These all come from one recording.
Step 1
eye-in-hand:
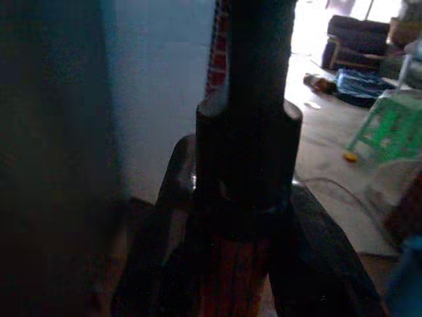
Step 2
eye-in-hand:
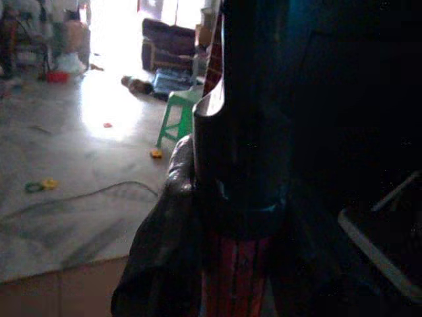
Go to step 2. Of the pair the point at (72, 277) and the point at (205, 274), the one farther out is the point at (72, 277).
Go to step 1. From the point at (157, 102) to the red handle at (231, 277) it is eighty-four centimetres.
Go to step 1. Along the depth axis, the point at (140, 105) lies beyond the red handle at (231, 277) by eighty centimetres.
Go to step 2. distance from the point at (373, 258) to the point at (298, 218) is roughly ninety-six centimetres
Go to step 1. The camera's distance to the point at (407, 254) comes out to eighty-nine centimetres.
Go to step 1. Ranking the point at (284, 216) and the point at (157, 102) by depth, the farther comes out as the point at (157, 102).
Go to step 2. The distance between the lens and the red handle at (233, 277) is seven centimetres.
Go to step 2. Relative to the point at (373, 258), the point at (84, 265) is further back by seventeen centimetres.
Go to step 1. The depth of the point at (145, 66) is eighty centimetres.
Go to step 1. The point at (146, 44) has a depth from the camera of seventy-seven centimetres.
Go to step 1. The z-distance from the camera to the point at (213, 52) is seventy-six centimetres.
